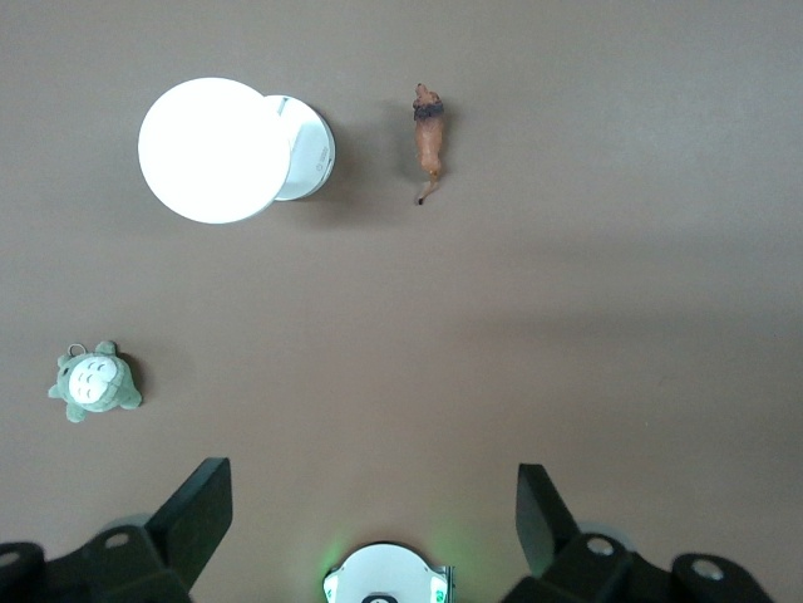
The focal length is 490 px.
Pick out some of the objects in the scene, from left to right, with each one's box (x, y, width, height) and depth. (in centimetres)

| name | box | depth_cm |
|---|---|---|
| green plush toy | [48, 342, 94, 80] | 61.6 |
| white round lamp | [138, 78, 197, 146] | 38.4 |
| brown animal figurine | [413, 83, 31, 122] | 51.6 |

